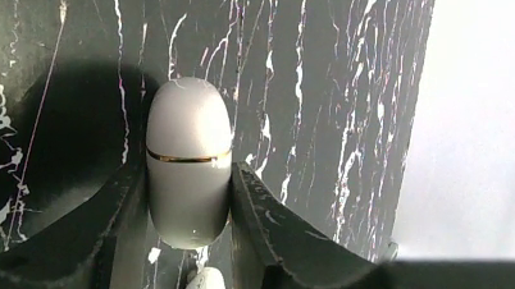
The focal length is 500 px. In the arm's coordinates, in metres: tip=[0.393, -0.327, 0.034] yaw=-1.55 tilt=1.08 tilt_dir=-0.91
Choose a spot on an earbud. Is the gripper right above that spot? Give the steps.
Earbud: at (188, 124)
Going straight down, the gripper lands at: (129, 152)
Offset right in the image ≈ -0.016 m, after correcting for the viewing angle (in raw pixels, the point is right of the landing spot)
Offset up in the image ≈ 0.021 m
Image right, in the arm's axes = (cos(yaw), sin(yaw)) = (cos(-1.55), sin(-1.55)) = (0.021, -1.000)
Image up, in the arm's axes = (-sin(yaw), cos(yaw)) = (1.000, 0.021)
Move = offset right × image right + offset up × image up = -0.016 × (0.021, -1.000) + 0.021 × (1.000, 0.021) = (0.021, 0.016) m
Target = tip + move = (0.393, -0.327) + (0.021, 0.016) = (0.414, -0.311) m
Length of the move = √(0.021² + 0.016²) = 0.026 m
Lined up (within 0.02 m)? 0.026 ≥ 0.02, so no
